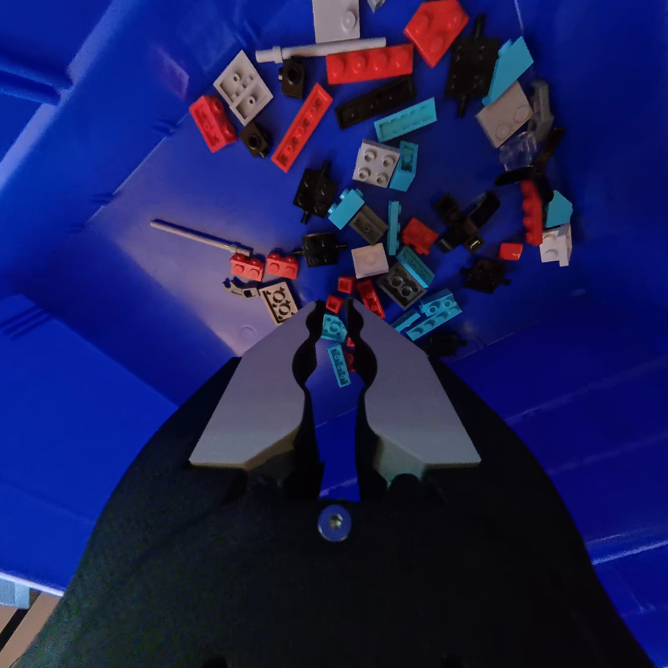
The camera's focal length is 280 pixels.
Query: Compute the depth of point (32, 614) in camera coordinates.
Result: Around 150 centimeters
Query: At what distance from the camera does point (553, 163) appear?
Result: Around 12 centimeters
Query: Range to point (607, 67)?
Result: Around 9 centimeters
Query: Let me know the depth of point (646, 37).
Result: Around 7 centimeters
